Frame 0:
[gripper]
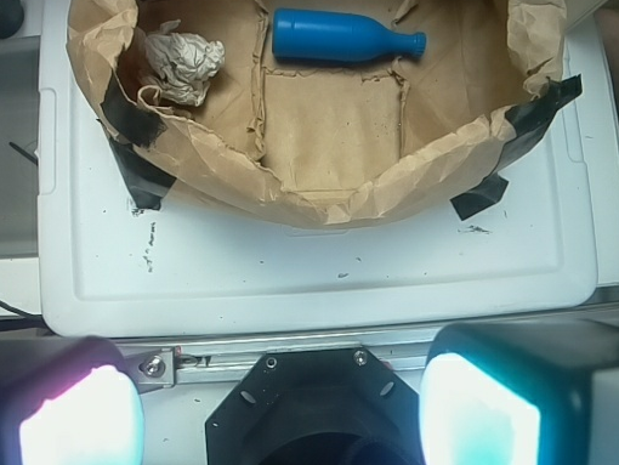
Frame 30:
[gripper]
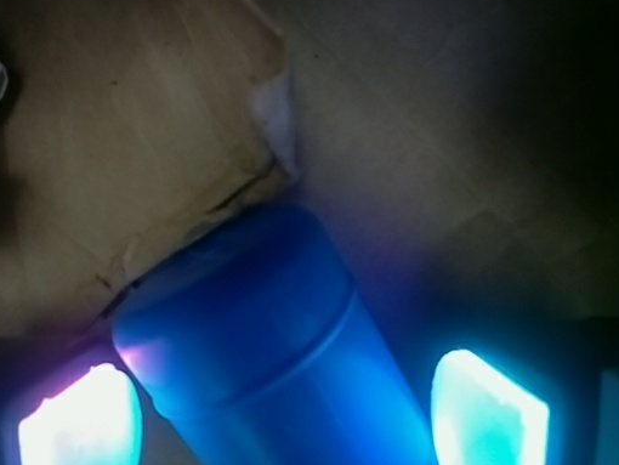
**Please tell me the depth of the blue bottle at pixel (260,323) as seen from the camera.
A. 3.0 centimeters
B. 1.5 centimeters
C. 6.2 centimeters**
C

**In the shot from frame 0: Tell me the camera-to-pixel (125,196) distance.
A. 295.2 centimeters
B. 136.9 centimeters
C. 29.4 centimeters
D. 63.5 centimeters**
C

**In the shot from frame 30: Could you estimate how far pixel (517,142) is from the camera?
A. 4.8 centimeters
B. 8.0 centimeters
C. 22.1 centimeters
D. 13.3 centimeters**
B

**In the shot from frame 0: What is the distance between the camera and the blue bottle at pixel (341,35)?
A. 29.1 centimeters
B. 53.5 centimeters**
A

